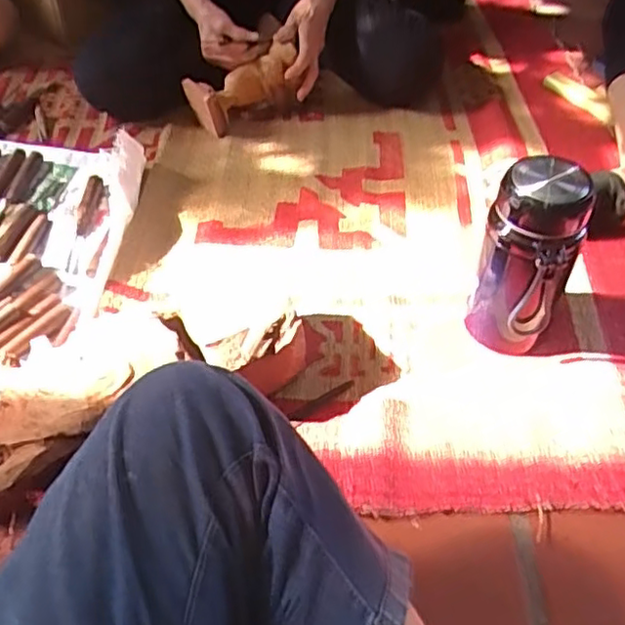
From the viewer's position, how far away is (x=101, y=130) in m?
1.107

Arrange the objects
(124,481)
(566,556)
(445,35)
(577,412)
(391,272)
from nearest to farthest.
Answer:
(124,481), (566,556), (577,412), (391,272), (445,35)

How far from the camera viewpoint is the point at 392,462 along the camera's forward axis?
0.661m

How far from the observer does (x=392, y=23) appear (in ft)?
3.516

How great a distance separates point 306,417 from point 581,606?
30.7cm

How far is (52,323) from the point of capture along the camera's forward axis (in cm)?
77.7

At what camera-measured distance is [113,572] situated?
1.213 feet

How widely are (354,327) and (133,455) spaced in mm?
432

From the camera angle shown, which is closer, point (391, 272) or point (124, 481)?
point (124, 481)

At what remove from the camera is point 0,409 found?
614 mm

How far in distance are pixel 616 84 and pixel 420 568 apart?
0.821 meters

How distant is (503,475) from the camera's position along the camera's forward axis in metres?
0.653

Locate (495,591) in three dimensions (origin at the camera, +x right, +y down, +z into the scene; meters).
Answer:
(0.158, 0.241, 0.572)

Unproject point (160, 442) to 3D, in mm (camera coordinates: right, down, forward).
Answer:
(-92, 79, 400)

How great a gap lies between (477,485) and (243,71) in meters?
0.753

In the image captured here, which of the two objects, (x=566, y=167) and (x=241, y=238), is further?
(x=241, y=238)

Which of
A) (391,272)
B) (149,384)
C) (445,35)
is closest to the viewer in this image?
(149,384)

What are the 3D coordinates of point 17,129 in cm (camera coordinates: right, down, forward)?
(-47.7, -29.6, 107.1)

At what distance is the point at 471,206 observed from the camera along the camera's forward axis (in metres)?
0.944

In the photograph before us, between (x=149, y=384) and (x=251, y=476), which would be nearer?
(x=251, y=476)

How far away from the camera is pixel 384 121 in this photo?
111.1 centimetres

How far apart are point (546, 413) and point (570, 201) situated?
223 mm

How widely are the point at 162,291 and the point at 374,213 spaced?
0.314m
